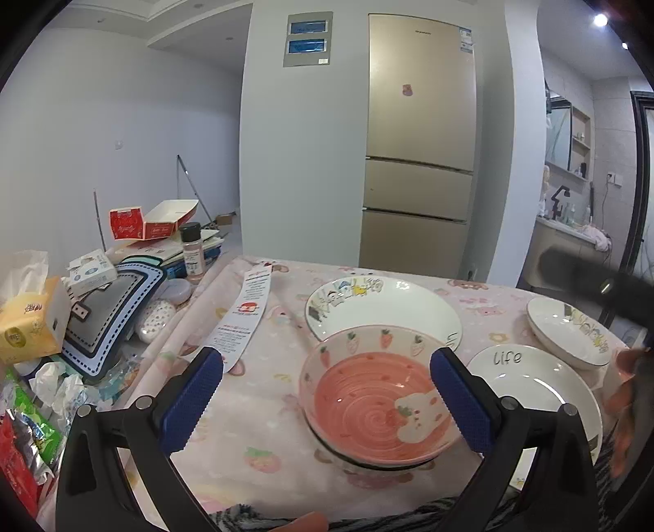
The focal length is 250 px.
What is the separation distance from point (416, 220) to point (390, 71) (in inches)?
29.00

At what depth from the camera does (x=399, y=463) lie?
0.105 m

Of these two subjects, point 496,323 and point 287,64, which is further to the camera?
point 287,64

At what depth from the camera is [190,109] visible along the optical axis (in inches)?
86.52

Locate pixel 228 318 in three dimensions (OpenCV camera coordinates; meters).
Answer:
(-0.136, 0.059, 0.327)

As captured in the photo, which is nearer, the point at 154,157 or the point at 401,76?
the point at 401,76

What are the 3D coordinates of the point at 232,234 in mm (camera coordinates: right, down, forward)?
(-1208, -534, 3031)

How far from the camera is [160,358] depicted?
7.97 inches

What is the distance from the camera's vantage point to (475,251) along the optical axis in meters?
1.434

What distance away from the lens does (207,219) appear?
10.145 feet

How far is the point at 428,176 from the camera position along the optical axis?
102.5 centimetres

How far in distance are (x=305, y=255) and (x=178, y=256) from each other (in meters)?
1.521

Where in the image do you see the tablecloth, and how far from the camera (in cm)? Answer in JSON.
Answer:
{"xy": [261, 429], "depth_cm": 18.3}

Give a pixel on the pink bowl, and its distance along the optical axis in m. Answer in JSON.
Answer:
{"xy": [377, 402], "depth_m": 0.188}

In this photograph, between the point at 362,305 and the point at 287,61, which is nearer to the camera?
the point at 362,305

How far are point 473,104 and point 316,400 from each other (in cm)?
130.8

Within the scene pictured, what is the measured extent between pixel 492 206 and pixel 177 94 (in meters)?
3.216

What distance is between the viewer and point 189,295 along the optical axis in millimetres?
357

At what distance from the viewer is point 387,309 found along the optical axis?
0.368m
